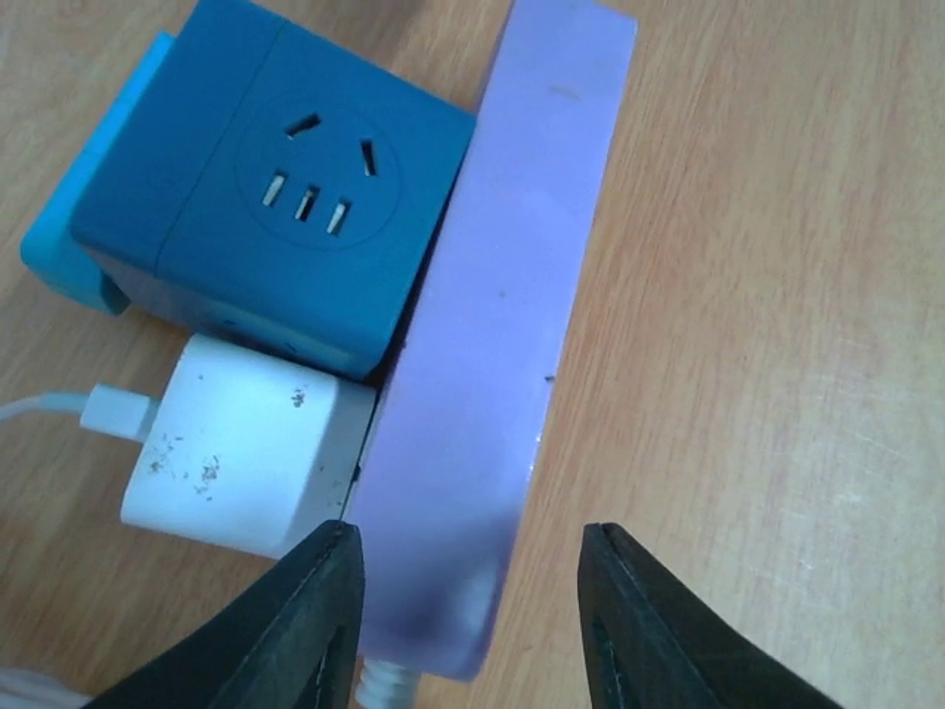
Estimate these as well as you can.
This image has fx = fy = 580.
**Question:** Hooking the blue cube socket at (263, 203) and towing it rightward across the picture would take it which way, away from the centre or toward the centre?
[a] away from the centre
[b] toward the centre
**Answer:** b

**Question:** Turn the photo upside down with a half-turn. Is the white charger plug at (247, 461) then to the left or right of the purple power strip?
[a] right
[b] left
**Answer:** a

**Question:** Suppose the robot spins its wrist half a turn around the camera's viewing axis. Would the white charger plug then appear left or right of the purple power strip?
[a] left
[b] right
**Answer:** b

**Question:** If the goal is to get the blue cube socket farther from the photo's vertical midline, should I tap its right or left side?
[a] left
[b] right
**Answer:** b

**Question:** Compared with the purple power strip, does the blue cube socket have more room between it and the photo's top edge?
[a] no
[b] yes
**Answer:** a

